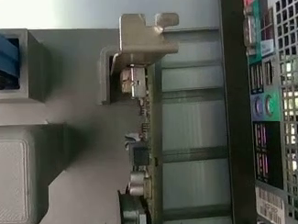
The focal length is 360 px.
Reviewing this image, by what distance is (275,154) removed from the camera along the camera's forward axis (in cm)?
20.4

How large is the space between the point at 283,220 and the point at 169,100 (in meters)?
0.102

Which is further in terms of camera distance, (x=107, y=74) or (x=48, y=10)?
(x=48, y=10)

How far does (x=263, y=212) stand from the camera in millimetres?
222

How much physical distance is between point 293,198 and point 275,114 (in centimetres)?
4.6

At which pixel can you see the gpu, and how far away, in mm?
(140, 184), 169 mm

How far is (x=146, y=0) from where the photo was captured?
24.5 cm

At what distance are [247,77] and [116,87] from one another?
8.4 cm

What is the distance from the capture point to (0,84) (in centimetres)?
18.6

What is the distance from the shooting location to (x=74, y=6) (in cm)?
24.1

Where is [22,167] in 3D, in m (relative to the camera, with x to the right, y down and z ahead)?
(-0.034, 0.015, 0.094)

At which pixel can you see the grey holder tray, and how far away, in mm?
[75, 184], 233 mm

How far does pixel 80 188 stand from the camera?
234mm

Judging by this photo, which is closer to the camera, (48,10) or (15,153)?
(15,153)

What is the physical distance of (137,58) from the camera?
135 millimetres

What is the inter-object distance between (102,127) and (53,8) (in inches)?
3.36

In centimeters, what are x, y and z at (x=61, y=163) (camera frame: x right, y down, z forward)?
(-5.2, 3.1, 20.9)

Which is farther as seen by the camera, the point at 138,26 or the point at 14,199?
the point at 138,26

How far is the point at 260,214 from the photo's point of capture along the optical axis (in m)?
0.227
